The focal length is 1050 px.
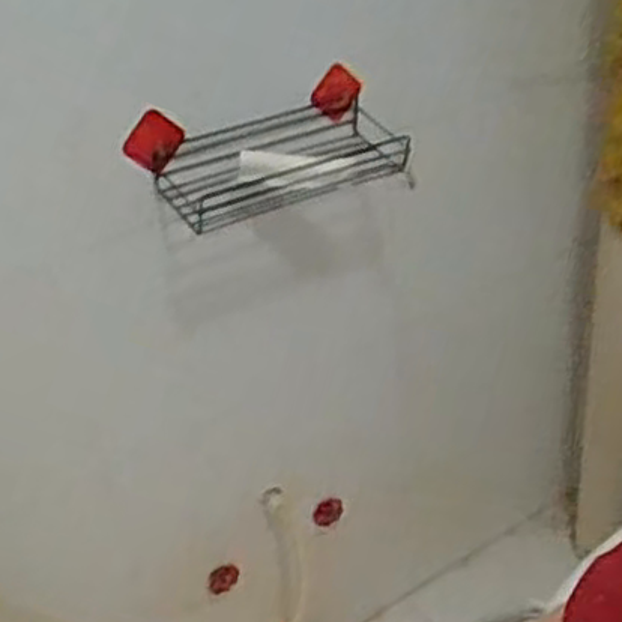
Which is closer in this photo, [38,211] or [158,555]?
[38,211]

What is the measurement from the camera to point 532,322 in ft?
5.378

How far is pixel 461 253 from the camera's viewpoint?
1.473 meters

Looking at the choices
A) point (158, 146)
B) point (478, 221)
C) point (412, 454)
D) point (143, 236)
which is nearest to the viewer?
point (158, 146)

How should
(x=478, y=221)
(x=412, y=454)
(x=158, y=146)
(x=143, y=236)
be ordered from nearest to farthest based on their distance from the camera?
1. (x=158, y=146)
2. (x=143, y=236)
3. (x=478, y=221)
4. (x=412, y=454)

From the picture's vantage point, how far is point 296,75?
1331 mm

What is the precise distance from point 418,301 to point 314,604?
57.5 cm

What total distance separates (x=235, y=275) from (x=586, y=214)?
0.531m

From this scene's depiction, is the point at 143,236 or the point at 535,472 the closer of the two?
the point at 143,236

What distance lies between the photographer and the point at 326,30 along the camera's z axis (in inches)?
49.96

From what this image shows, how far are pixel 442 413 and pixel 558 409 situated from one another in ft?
0.754

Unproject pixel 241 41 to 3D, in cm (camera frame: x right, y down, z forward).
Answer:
(-8.5, -32.9, 128.8)

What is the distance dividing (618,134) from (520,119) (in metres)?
0.134

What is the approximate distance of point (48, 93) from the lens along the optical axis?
3.988 ft

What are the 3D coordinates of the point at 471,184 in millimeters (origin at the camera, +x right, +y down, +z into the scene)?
(221, -175, 1449)

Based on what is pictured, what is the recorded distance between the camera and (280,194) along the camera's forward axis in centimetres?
125.5

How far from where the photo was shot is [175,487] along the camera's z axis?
1515mm

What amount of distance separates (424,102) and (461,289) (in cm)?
27.8

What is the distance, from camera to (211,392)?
1.468m

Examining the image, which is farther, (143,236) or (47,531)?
(47,531)

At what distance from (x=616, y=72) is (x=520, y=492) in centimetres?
80.6

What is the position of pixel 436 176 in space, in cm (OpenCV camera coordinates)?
(16.3, -17.4, 136.3)

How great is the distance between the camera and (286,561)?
1629 millimetres
